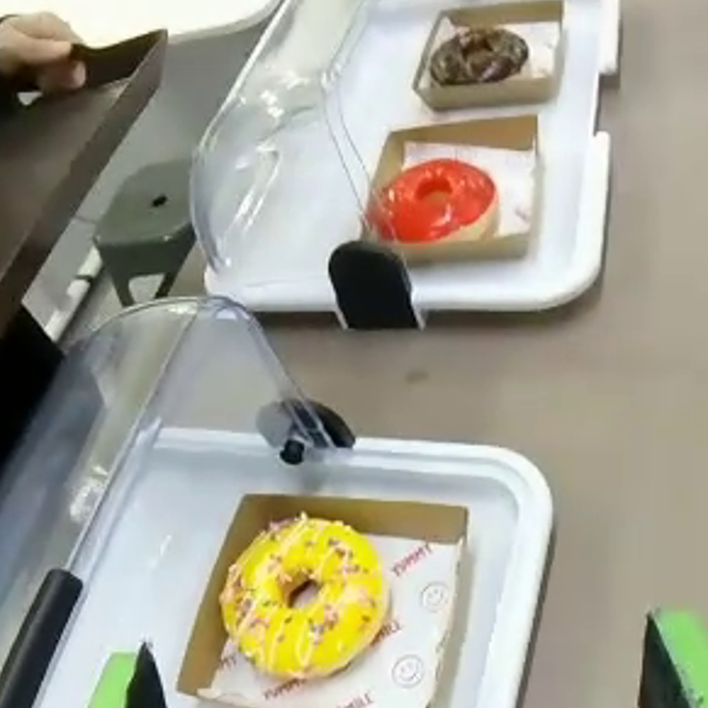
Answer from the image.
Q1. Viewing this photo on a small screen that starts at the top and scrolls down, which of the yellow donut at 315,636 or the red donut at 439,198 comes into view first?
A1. the red donut

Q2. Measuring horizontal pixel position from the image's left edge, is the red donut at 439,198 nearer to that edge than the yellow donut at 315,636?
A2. no

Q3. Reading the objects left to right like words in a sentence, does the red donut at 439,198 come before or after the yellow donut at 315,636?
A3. after

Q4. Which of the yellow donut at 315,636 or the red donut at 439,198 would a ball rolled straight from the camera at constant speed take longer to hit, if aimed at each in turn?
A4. the red donut

